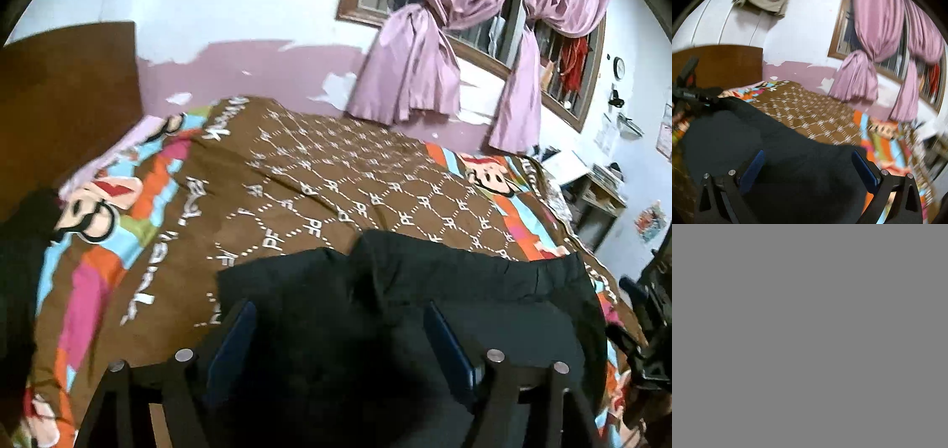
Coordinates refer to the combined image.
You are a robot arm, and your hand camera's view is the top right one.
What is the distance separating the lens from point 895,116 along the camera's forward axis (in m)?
0.862

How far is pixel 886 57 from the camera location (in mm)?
717

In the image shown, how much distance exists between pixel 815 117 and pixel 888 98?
3.013 feet

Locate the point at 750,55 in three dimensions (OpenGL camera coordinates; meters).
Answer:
(-0.679, 0.756, -0.947)

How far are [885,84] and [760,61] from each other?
151.5 centimetres

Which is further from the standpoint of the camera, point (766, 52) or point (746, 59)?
point (766, 52)

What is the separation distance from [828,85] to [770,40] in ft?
3.316

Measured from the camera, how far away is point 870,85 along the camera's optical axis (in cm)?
87.1

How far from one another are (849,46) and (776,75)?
0.965 m

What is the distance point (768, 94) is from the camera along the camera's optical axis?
79.0 cm

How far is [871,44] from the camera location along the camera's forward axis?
27.88 inches

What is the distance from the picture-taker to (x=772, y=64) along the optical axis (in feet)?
3.961

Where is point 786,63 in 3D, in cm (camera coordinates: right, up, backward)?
(-26.6, 68.4, -115.0)

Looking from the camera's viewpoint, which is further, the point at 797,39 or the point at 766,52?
the point at 766,52

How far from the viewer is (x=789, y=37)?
0.994 metres

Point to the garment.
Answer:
(758, 138)

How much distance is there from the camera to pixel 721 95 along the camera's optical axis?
0.601 meters

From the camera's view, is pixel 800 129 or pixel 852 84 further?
pixel 852 84
